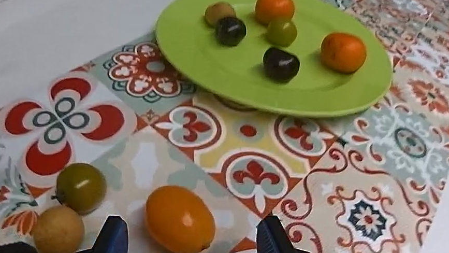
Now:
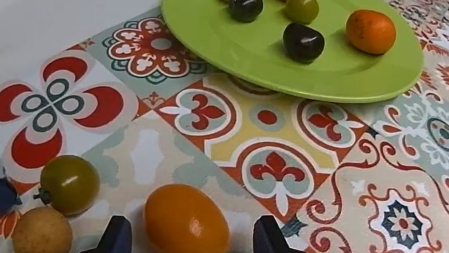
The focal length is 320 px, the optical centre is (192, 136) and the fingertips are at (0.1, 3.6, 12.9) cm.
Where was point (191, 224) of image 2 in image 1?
[185, 219]
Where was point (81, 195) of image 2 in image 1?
[92, 196]
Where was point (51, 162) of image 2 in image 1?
[64, 168]
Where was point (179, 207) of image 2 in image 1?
[175, 204]
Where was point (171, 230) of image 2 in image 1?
[168, 223]
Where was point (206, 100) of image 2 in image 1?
[195, 117]
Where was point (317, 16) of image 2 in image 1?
[295, 39]
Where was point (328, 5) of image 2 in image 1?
[307, 28]
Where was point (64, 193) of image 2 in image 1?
[78, 194]
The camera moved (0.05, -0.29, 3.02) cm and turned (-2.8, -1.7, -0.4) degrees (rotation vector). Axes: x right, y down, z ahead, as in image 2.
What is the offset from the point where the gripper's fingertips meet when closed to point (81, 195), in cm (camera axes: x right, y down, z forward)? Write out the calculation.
In image 1: (92, 196)
Lens distortion: small
With the camera's turn undone = (92, 196) rotated by (2.8, 1.7, 0.4) degrees = (103, 179)
Shift in x = 103 - 81 = 22 px
Pixels from centre = 103 - 192 = -89 px
Depth = (focal length * move right - pixels from centre * move ahead) / shift = (320 * 0.05 - (-89) * 3.02) / 22 = (16 - (-268.78)) / 22 = 284.78 / 22 = 12.9 cm
Right of the camera ≈ -4.8 cm
Down from the camera ≈ 2.5 cm
From the fingertips = (right, down, depth) - fingertips = (-4.8, 2.5, 12.9) - (0.1, 3.6, 12.9) = (-4.9, -1.1, 0.0) cm
Is that point where the fingertips would close? maybe
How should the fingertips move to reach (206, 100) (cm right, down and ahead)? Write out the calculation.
In image 1: (195, 117)
Lens distortion: small
With the camera's turn undone = (195, 117) rotated by (2.8, 1.7, 0.4) degrees = (205, 101)
Shift in x = 205 - 206 = -1 px, too small to triangulate
Depth by eye ≈ 18.9 cm
Right of the camera = (x - centre x) * depth / focal length = (206 - 192) * 18.9 / 320 = 0.8 cm
Down from the camera = (y - centre y) * depth / focal length = (100 - 136) * 18.9 / 320 = -2.1 cm
From the fingertips = (right, down, depth) - fingertips = (0.8, -2.1, 18.9) - (0.1, 3.6, 12.9) = (0.7, -5.7, 6.0) cm
Is that point where the fingertips would close? no
